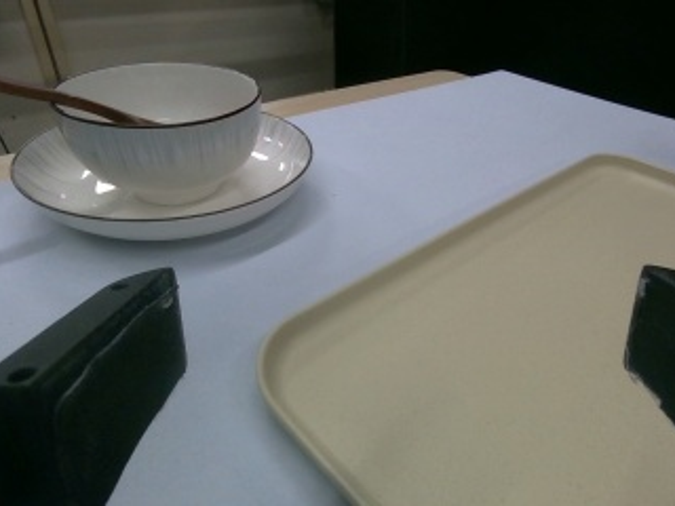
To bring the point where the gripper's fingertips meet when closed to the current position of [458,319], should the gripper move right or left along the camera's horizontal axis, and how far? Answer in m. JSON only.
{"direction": "right", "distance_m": 0.046}

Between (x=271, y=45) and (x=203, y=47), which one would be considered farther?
(x=271, y=45)

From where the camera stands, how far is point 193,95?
31.7cm

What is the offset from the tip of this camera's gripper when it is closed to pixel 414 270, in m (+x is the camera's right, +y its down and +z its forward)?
(0.028, 0.002, 0.142)

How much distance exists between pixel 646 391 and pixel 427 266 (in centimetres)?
12.0

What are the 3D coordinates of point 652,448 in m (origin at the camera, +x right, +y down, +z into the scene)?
(0.126, 0.078, 0.175)

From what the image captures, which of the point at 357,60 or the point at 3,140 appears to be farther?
the point at 357,60

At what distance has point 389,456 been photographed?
168 millimetres

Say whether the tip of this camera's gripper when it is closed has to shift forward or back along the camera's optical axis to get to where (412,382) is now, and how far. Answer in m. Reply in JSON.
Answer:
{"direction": "forward", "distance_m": 0.082}

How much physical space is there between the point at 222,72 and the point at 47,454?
0.30 meters

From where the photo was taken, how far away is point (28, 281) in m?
0.24

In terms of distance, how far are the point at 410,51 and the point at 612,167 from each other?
4.305 feet

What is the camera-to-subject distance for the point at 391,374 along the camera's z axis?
198 mm

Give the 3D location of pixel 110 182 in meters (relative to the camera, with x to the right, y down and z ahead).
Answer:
(-0.126, -0.039, 0.260)

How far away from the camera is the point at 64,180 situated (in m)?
0.30

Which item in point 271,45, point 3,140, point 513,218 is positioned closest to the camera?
point 513,218

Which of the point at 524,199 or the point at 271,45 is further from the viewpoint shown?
the point at 271,45

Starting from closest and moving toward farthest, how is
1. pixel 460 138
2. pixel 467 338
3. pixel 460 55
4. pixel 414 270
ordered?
pixel 467 338
pixel 414 270
pixel 460 138
pixel 460 55

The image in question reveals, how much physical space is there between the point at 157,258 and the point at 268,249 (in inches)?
2.45

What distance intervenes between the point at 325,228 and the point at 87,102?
0.492ft

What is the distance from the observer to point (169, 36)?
4.738 ft

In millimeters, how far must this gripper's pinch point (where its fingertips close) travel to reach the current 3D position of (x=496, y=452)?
101

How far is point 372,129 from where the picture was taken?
1.434 ft

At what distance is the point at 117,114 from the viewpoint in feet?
0.86

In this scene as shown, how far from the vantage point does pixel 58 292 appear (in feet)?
0.77

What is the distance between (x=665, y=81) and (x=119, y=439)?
53.55 inches

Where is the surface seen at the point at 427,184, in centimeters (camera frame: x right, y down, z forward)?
(7.0, -5.3, 35.4)
